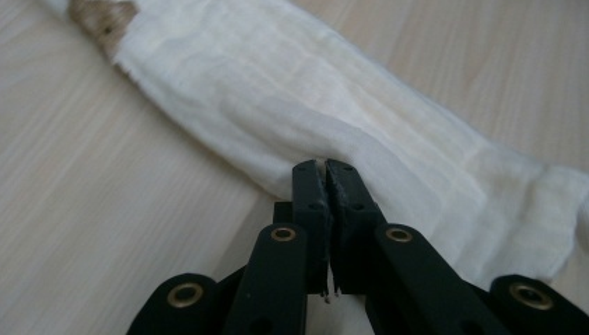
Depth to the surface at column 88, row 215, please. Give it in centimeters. The surface at column 88, row 215 sits about 10.8 cm away.
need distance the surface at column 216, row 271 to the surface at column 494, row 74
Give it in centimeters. About 15.5 cm apart.
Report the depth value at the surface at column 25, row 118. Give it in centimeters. Roughly 11.9 cm.
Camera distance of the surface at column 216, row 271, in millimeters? Looks like 105 mm.
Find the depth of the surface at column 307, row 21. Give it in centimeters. 13.1 cm, roughly.
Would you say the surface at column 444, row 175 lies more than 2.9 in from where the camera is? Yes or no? Yes
